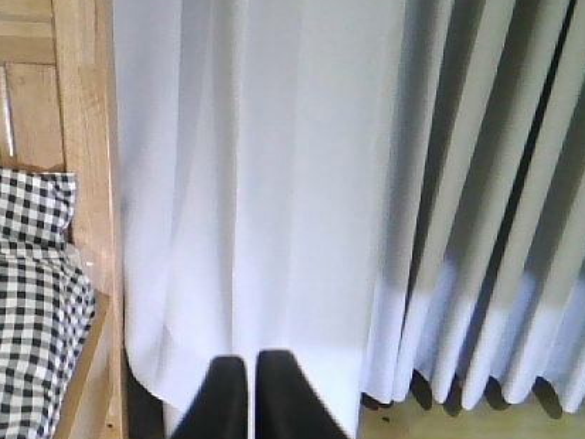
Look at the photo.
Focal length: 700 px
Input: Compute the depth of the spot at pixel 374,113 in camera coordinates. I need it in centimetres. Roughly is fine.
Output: It's 103 centimetres away.
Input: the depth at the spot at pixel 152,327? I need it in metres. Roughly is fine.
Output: About 1.11 metres from the camera.
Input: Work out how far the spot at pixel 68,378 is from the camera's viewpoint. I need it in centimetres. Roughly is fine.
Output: Around 81 centimetres.
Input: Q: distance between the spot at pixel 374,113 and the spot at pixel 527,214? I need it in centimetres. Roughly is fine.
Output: ~37 centimetres
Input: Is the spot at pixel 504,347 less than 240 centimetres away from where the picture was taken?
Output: Yes
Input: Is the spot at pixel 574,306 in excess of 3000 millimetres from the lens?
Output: No
